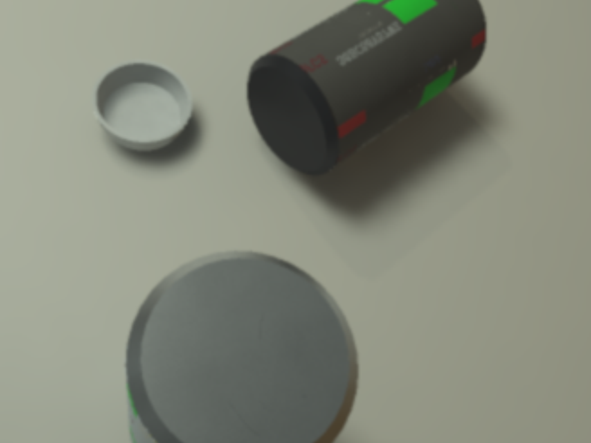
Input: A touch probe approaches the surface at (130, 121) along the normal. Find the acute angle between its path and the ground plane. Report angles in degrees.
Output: 90°
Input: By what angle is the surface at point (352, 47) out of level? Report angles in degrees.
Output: 0°
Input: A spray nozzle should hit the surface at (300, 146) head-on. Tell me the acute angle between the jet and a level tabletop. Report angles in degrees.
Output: 0°
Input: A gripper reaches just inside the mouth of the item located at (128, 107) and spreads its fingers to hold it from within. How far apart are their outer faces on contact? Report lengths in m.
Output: 0.05m
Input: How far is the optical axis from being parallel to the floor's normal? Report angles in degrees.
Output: 30°
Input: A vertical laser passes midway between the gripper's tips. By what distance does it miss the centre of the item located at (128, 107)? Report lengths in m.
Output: 0.20m
